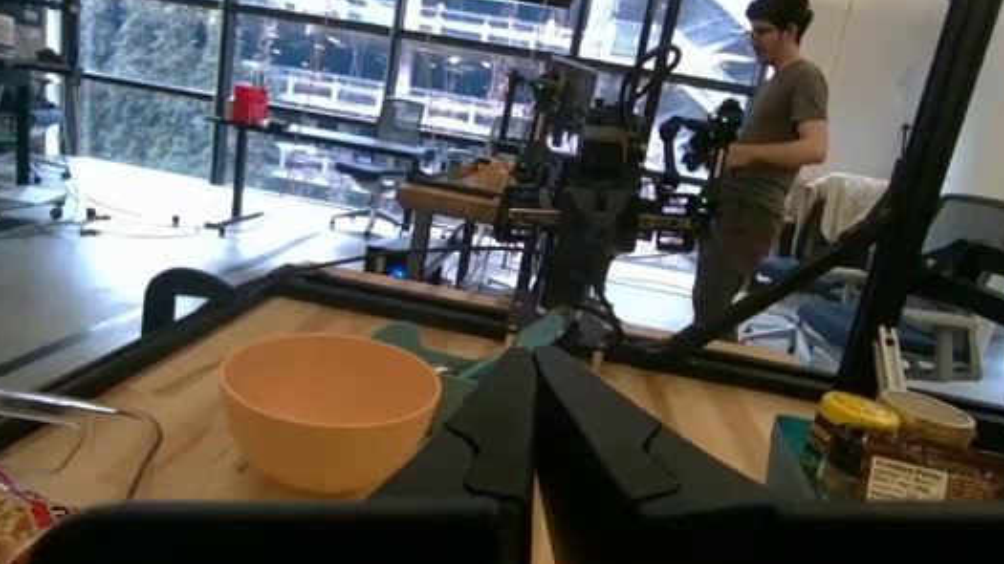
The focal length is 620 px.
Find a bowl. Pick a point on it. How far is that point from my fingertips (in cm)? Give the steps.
Where the fingertips would meet: at (539, 377), depth ≈ 11.0 cm
Bowl: at (331, 396), depth ≈ 48.8 cm
Forward = object depth - fingertip depth = 48.8 - 11.0 = 37.8 cm
Right of the fingertips ≈ -12.8 cm
Down from the fingertips ≈ 8.2 cm
Straight-line distance = sqrt(forward^2 + right^2 + down^2) = sqrt(37.8^2 + (-12.8)^2 + 8.2^2) = 40.7 cm
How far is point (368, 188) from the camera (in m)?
4.628
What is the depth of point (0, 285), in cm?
284.2
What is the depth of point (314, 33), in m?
4.618
